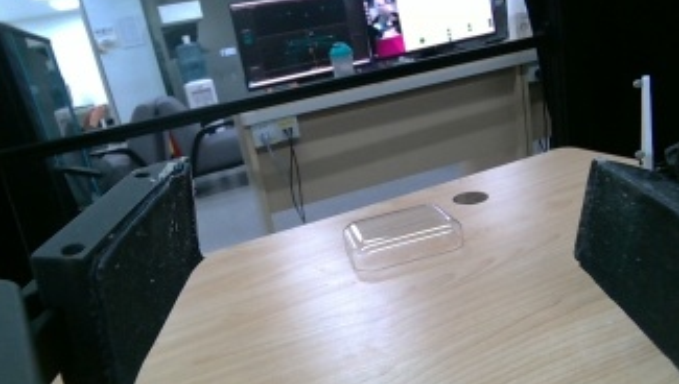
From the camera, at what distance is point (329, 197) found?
4.853ft

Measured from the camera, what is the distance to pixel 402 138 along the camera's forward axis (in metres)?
1.474

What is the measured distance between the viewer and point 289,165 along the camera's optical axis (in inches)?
56.16

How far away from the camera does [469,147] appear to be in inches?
60.28

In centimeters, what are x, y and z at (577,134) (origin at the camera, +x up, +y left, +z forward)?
(14.7, -60.8, 114.6)

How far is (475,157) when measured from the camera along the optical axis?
5.079ft

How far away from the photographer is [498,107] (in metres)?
1.516

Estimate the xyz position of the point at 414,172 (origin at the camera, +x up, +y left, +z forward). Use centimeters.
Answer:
(6.8, -25.1, 151.8)

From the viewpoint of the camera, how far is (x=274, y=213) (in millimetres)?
1462

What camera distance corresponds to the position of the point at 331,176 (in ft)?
4.792

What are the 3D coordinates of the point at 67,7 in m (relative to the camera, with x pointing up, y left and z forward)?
(1.422, 2.089, 3.410)

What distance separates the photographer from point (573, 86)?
3.628 feet
